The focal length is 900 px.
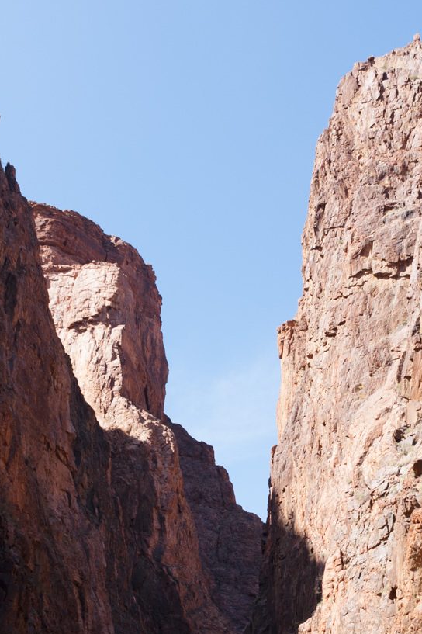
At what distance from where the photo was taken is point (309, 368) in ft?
145

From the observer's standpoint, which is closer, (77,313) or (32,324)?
(32,324)

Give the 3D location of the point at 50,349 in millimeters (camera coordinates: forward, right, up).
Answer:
(49027, -8622, -1840)

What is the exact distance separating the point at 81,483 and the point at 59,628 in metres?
14.1

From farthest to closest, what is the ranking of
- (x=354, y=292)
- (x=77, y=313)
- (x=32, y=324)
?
(x=77, y=313) → (x=32, y=324) → (x=354, y=292)

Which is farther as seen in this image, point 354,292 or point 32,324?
point 32,324

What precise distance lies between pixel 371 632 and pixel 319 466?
17.0 meters

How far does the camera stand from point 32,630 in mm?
32044

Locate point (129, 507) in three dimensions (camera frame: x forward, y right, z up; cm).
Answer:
(6215, -569, -1332)

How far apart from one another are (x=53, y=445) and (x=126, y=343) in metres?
26.8

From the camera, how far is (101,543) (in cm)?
4916

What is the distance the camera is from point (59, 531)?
4114 centimetres

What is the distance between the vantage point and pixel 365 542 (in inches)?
979

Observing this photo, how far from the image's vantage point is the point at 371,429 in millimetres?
32473

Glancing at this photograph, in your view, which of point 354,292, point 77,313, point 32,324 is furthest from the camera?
point 77,313

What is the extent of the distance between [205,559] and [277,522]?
3301 cm

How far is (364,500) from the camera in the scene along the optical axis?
2658cm

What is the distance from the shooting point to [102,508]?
5200 centimetres

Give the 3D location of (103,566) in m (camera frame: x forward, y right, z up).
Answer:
(48.48, -5.97, -13.70)

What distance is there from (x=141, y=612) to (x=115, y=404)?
1788 centimetres

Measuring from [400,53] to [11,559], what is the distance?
3368cm

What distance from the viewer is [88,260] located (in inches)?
3134
